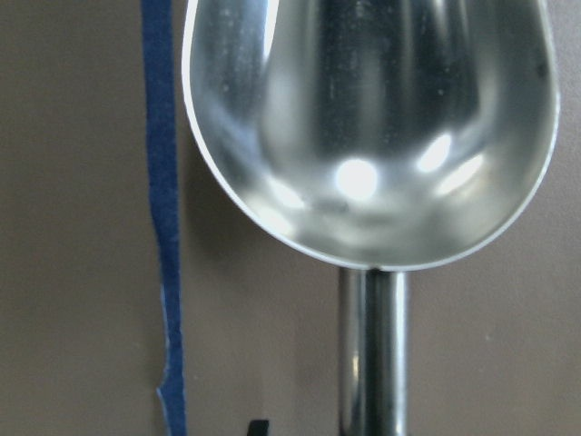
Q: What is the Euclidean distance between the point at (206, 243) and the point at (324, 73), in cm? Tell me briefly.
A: A string stretched from the point at (206, 243) to the point at (324, 73) would measure 7.0 cm.
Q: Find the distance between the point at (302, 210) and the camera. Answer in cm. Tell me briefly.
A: The estimated depth of the point at (302, 210) from the camera is 12.0 cm.
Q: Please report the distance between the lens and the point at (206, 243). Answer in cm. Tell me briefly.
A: From the viewpoint of this photo, the point at (206, 243) is 14.8 cm away.
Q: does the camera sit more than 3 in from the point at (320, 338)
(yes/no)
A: Yes.
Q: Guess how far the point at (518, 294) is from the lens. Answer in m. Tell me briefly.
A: The z-distance from the camera to the point at (518, 294) is 0.166 m.
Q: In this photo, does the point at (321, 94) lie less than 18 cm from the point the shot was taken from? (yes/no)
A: Yes.
